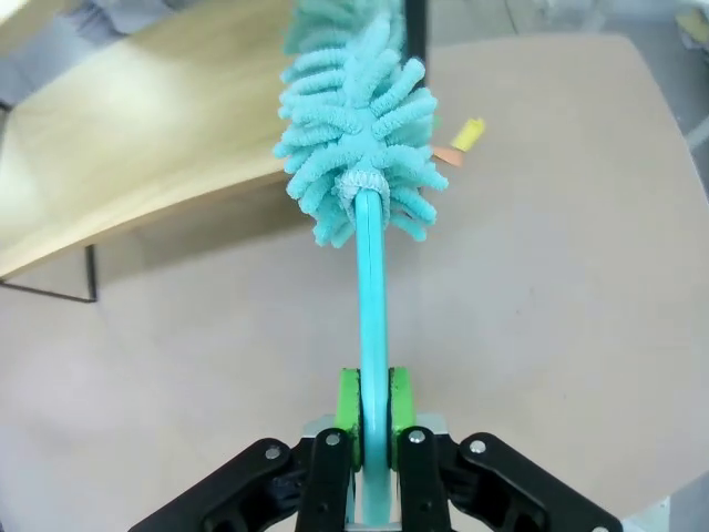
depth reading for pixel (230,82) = 27 cm
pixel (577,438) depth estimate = 35 cm
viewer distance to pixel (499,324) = 38 cm
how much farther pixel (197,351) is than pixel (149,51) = 12 cm
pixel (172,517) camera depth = 8 cm
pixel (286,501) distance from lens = 10 cm
